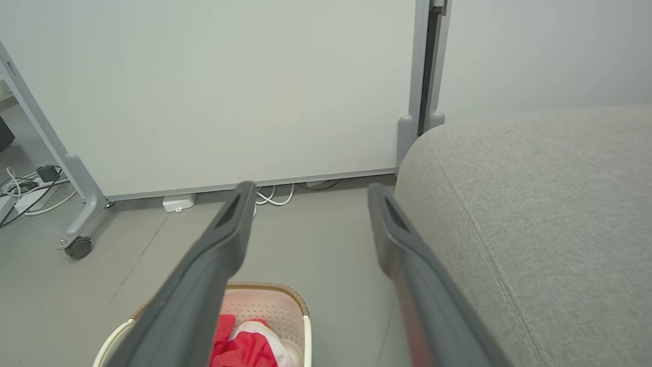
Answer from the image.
> Tell me which of pixel 322,181 and pixel 277,250 sits nearer to the lens.
Pixel 277,250
> Check whether the distance from the camera to pixel 396,18 exceeds 100 cm. Write 1 for yes and 0 for no.
0
> Range to pixel 517,65? [centimeters]
67.2 cm
> Estimate, in the real 3D scene, the distance from pixel 8,3 to pixel 322,181. [centimeters]
88.6 cm
> camera to pixel 611,83 distance pls
[centimeters]
69.3 cm
> Which one's nearer, pixel 26,72 or pixel 8,3?
Pixel 8,3
> how far is it pixel 26,72 to pixel 277,250
[centimeters]
76.6 cm
